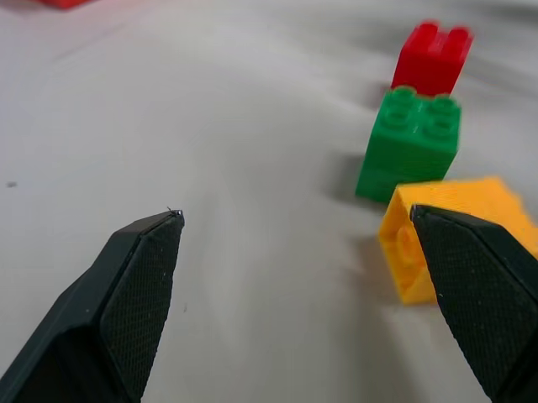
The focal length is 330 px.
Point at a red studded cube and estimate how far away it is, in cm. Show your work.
Pixel: (433, 57)
Edge pixels: (401, 50), (463, 67)
Size in the image = √((463 − 401)² + (67 − 50)²) = 64 px
Real size ≈ 3.2 cm
Distance from the camera = focal length × real size ÷ size in the image = 330 × 3.2 ÷ 64 = 16.5 cm
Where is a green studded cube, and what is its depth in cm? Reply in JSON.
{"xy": [409, 143], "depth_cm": 12.5}
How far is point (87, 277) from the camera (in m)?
0.065
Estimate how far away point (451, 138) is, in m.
0.125
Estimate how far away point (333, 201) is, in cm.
14.9
